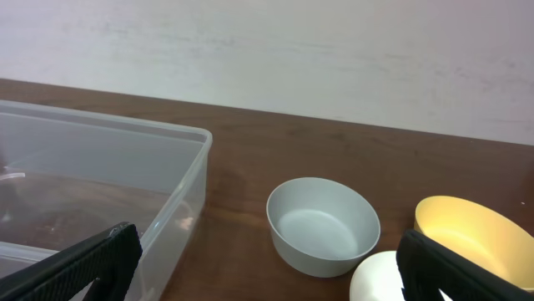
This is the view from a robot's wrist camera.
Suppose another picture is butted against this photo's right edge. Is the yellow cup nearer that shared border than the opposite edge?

yes

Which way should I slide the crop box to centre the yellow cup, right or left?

right

